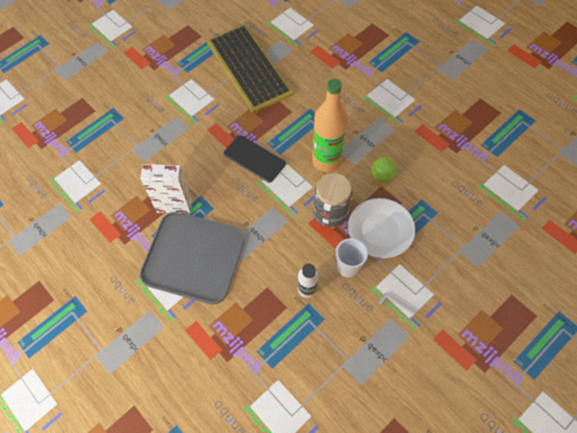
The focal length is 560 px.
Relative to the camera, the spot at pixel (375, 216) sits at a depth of 138 centimeters.
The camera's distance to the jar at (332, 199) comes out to 127 centimeters.
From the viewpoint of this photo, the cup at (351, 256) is 132 centimeters away.
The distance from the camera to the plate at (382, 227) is 137 centimeters.
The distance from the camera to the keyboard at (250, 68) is 158 centimeters.
